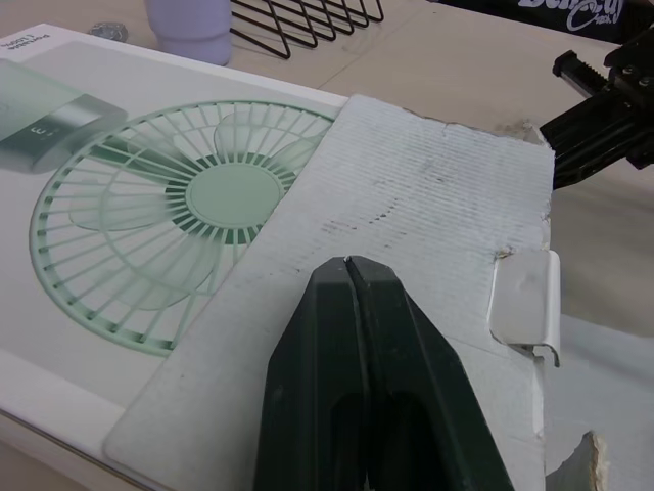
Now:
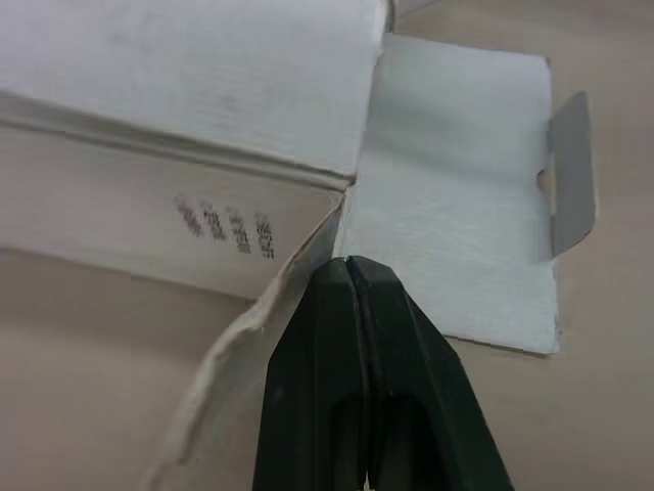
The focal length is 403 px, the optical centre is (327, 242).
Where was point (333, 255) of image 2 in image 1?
moved
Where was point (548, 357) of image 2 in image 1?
out of view
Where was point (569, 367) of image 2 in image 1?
out of view
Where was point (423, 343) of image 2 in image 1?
on the gripper
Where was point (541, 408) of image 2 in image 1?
out of view
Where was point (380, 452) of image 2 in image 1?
on the gripper
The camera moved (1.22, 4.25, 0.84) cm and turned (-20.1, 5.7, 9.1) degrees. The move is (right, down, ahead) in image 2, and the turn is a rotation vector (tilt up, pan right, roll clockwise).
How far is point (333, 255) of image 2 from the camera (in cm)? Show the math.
In image 1: it moved, so can't triangulate
Estimated depth ≈ 9.1 cm
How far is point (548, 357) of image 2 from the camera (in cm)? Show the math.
In image 1: out of view, so can't triangulate
Estimated depth ≈ 13.3 cm
